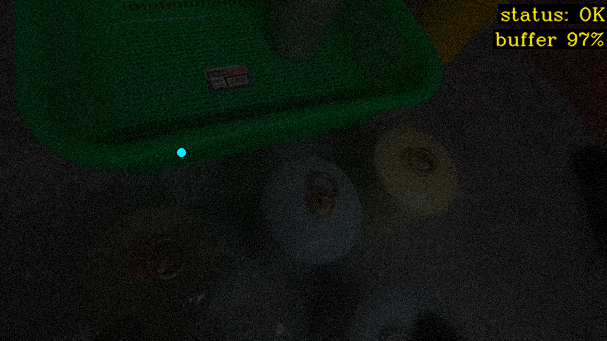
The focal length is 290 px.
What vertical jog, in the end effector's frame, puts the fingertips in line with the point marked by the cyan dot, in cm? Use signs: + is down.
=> -0.6
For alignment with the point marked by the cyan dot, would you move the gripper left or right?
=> left
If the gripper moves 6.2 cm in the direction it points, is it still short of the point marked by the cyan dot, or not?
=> Yes
